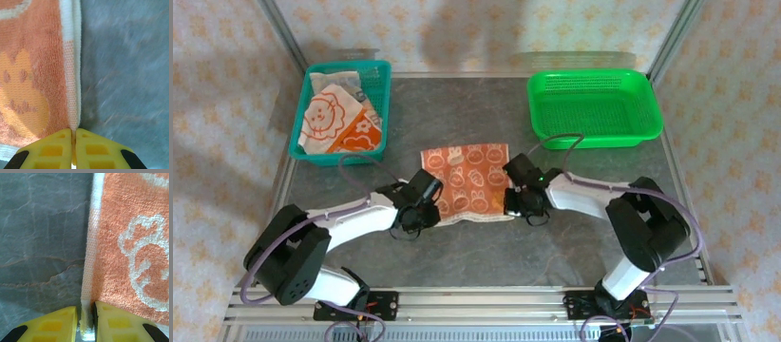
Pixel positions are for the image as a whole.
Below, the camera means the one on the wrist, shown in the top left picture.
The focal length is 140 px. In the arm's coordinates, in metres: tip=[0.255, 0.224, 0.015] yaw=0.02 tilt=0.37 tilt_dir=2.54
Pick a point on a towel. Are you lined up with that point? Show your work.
Towel: pixel (19, 77)
Going straight down, the gripper lands at: (74, 135)
Error right in the image ≈ -0.035 m
Error up in the image ≈ 0.039 m
Image right, in the arm's axes = (cos(yaw), sin(yaw)) = (cos(0.02), sin(0.02)) = (1.000, 0.020)
Image up, in the arm's axes = (-sin(yaw), cos(yaw)) = (-0.020, 1.000)
Move = error right × image right + error up × image up = -0.035 × (1.000, 0.020) + 0.039 × (-0.020, 1.000) = (-0.036, 0.038) m
Target = tip + move = (0.255, 0.224) + (-0.036, 0.038) = (0.219, 0.262) m
Distance to move = √((-0.036)² + 0.038²) = 0.052 m
Lined up (within 0.02 m)? 0.052 ≥ 0.02, so no
